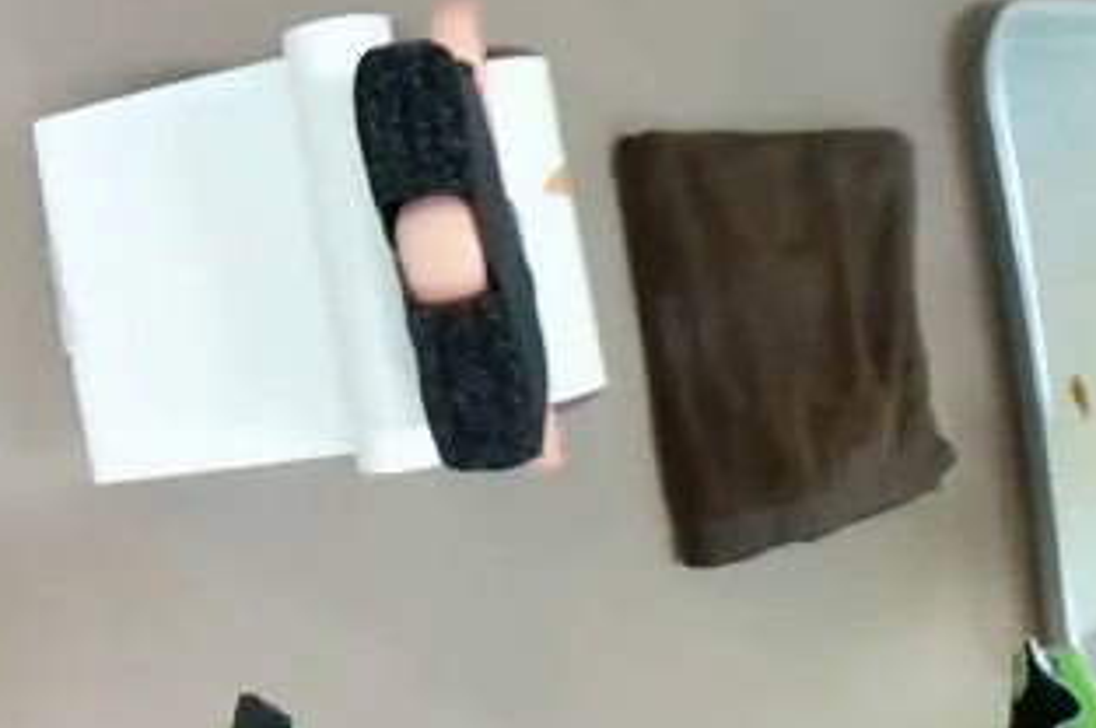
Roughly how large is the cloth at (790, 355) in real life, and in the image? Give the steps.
Real size ≈ 16.1 cm
Endpoints: (759, 136), (817, 537)
Size in the image = sqrt((817 - 759)^2 + (537 - 136)^2) = 405 px
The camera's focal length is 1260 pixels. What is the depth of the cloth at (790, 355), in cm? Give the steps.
Depth = focal length * real size / size in the image = 1260 * 16.1 / 405 = 50.1 cm
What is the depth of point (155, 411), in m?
0.328
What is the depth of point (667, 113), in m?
0.471
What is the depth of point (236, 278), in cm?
31.3
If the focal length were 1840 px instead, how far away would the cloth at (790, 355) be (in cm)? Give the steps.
Depth = focal length * real size / size in the image = 1840 * 16.1 / 405 = 73.1 cm
